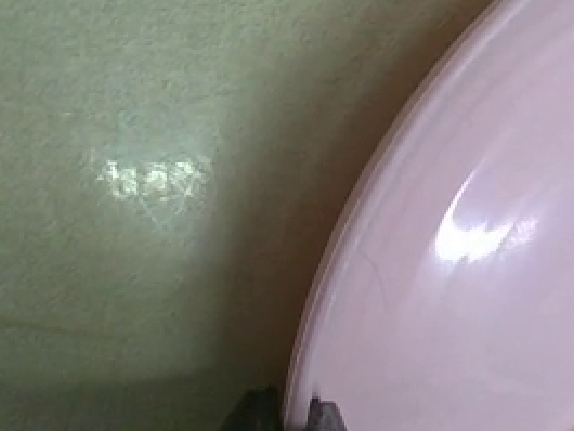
**Answer this for the image: the point at x=57, y=185 closer to the camera than the point at x=397, y=414?
A. Yes
B. No**
A

**Estimate the distance that separates the point at x=107, y=263 and the point at x=388, y=291.
A. 5 cm
B. 23 cm
C. 11 cm**
A

**What depth does the camera see the point at x=388, y=291 at?
A. 7 cm
B. 15 cm
C. 31 cm
D. 3 cm**
B

**Does the point at x=468, y=325 sit beyond the 30 cm mark from the camera?
A. No
B. Yes**
A

